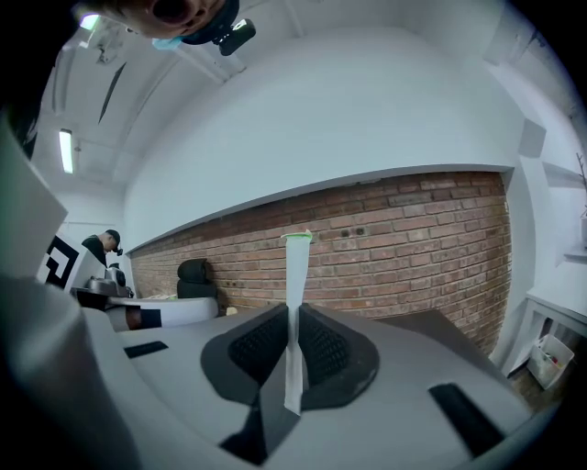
(1) Distance of point 210,124 from the lens?
(1) 537 mm
(2) 1161 mm
(3) 790 mm
(4) 1707 mm
Solution: 3
(2) What is the depth value of the white straw near 295,318?
(1) 661 mm
(2) 191 mm
(3) 103 mm
(4) 355 mm
Solution: 3
(3) Checking: how far is point 369,150 from my camera right now?
(1) 464 mm
(2) 845 mm
Solution: 1
(4) Between point 176,258 and the white straw near 295,318, how far is it?
(1) 1006 mm
(2) 452 mm
(3) 1500 mm
(4) 675 mm
Solution: 3
(5) Looking at this photo, what's the depth of point 266,106?
(1) 1138 mm
(2) 629 mm
Solution: 2
(6) nearer the camera? point 281,137 or point 176,258
(1) point 281,137
(2) point 176,258
Solution: 1
(7) Is point 322,212 nearer than 290 mm to the camera or not?
(1) No
(2) Yes
Solution: 1
(8) Is point 336,150 more distant from the camera than 300 mm?
(1) No
(2) Yes
Solution: 2
